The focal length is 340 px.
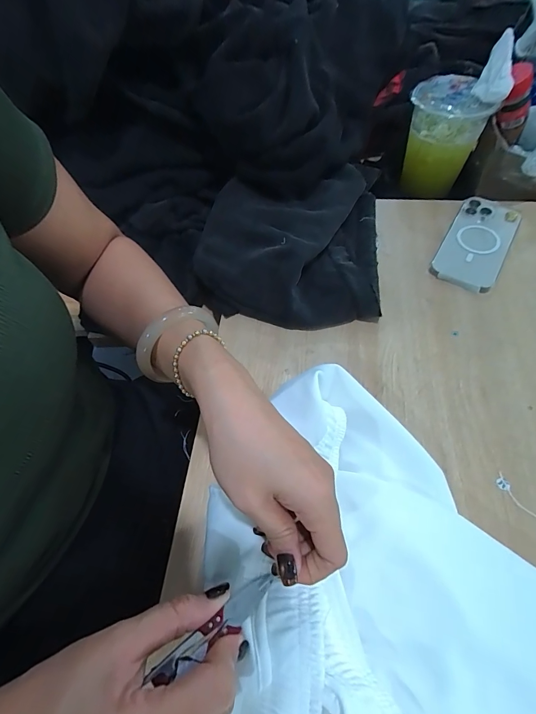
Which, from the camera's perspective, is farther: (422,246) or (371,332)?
(422,246)

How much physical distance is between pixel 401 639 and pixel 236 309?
0.346m

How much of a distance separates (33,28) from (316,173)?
13.31 inches

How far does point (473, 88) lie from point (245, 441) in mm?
576

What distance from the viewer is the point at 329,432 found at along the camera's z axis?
0.959 ft

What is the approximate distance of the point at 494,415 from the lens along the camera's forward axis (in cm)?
35.3

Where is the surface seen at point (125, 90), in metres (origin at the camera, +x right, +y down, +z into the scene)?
(-0.172, -0.323, 0.416)

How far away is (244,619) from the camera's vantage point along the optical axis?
0.208 metres

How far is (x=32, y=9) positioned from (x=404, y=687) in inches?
25.35

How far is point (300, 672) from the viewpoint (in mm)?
206

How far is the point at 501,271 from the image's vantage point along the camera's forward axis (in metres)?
0.437

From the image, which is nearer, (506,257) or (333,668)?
(333,668)

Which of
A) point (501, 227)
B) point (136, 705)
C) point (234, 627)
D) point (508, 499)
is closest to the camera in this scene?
point (136, 705)

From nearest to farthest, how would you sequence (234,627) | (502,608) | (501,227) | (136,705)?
1. (136,705)
2. (234,627)
3. (502,608)
4. (501,227)

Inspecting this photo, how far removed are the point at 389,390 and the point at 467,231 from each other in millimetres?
270

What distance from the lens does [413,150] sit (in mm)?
523

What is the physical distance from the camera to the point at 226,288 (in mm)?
434

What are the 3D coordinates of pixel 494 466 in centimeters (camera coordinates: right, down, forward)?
(21.7, 10.5, 33.1)

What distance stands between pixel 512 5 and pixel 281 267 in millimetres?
1042

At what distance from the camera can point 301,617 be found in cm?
21.1

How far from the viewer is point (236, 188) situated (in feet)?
1.524

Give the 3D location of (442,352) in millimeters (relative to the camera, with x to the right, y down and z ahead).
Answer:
(201, -5, 396)

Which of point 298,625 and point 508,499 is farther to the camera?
point 508,499
